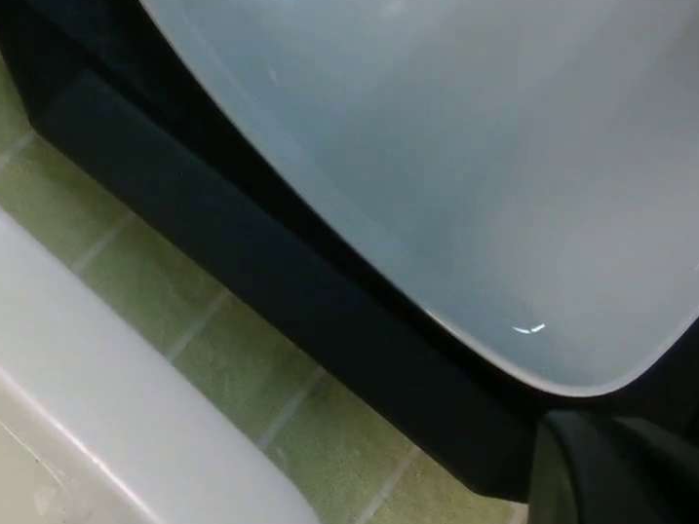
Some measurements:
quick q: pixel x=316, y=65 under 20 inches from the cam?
Yes.
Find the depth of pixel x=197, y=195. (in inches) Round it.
The camera is 10 inches from pixel x=197, y=195.
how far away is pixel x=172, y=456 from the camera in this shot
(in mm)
Looks like 132 millimetres.
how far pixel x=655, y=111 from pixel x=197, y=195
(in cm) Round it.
My estimate is 17 centimetres.
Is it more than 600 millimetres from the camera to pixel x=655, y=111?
No.
